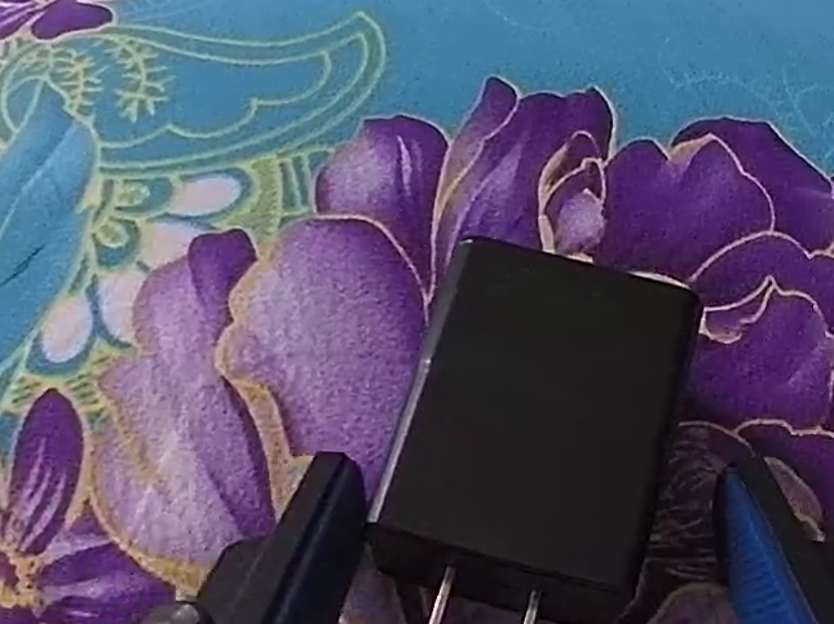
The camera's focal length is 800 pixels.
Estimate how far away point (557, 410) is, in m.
0.111
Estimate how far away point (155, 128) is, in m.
0.178
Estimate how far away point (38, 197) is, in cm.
16.0
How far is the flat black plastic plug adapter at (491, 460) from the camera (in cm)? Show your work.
Actual span ≈ 3.7 cm
Endpoints: (395, 436), (659, 502)
Apparent span = √((659 - 395)² + (502 - 436)²) = 272 px
Distance from the camera = focal length · actual span / apparent span = 800 · 3.7 / 272 = 10.9 cm
